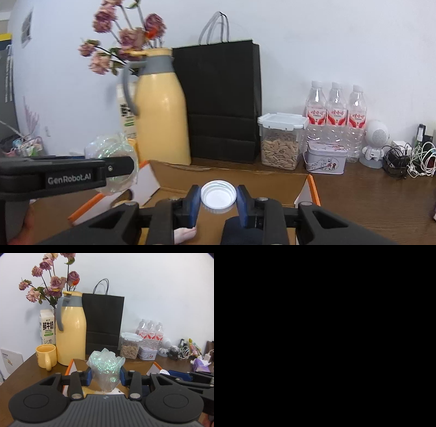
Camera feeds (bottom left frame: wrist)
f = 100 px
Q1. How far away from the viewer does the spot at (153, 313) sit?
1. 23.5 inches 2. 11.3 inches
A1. 1

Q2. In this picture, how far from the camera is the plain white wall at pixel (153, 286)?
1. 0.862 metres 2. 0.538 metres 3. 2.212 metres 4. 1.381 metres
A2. 2

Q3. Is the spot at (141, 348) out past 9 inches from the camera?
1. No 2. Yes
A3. 2

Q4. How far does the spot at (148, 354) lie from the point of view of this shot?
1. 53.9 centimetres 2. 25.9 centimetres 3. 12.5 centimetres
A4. 1

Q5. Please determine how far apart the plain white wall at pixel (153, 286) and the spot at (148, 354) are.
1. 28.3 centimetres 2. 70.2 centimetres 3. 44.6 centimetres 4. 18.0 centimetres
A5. 3

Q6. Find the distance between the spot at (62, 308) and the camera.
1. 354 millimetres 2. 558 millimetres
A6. 1

